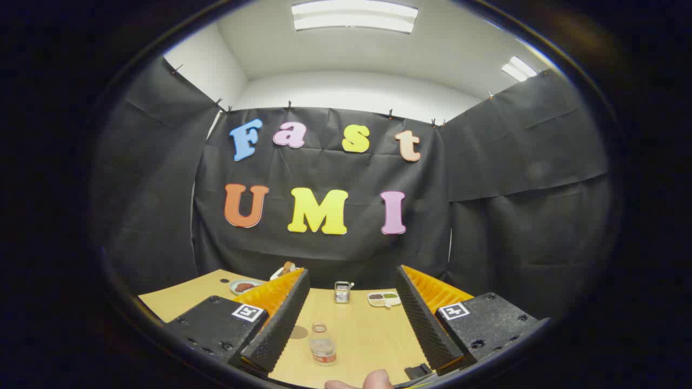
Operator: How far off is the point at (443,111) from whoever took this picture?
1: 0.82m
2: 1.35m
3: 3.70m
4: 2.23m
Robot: 2
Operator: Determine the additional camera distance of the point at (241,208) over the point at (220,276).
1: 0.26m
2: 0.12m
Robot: 1
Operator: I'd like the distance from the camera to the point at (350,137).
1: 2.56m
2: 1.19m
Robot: 2
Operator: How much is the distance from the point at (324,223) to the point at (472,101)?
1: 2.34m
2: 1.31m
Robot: 1
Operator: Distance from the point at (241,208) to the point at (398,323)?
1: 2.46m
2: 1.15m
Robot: 2
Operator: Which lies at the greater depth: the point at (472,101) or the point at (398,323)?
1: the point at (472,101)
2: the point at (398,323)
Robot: 1
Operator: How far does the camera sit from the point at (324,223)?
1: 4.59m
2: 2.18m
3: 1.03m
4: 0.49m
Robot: 3
